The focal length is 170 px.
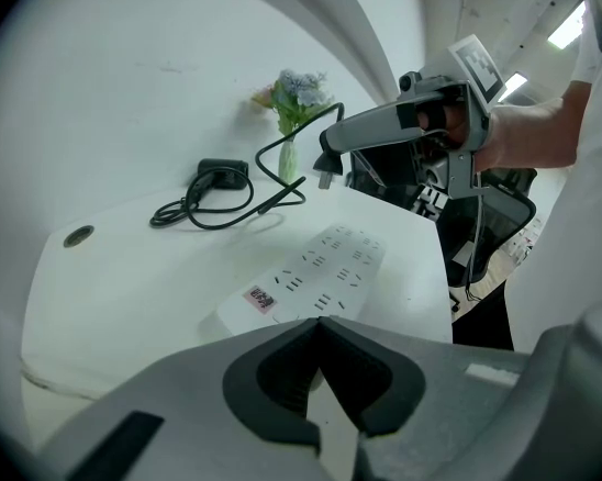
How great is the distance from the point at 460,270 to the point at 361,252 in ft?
3.57

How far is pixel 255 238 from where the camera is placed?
9.86 inches

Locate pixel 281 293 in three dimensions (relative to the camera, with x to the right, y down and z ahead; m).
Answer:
(-0.017, 0.046, 0.140)

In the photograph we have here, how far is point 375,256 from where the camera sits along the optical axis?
198 millimetres

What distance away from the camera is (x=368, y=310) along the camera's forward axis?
0.550 ft

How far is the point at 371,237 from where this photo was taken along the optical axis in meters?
0.24

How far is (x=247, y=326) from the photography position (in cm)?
11.6

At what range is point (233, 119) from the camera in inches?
15.97

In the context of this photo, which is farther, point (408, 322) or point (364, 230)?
point (364, 230)

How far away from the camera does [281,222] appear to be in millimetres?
303

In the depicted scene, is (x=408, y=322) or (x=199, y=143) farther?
(x=199, y=143)

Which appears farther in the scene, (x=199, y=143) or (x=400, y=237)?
(x=199, y=143)

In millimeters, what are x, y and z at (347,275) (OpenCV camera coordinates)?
(48, 36, 166)

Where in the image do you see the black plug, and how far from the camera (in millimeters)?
(326, 166), 135 millimeters

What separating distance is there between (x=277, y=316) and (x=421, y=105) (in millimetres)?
206

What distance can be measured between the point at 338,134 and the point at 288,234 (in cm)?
18.1

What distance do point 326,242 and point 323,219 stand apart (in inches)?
5.47

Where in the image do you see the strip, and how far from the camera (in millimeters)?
[326, 265], 175 millimeters

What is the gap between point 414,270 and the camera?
232 millimetres
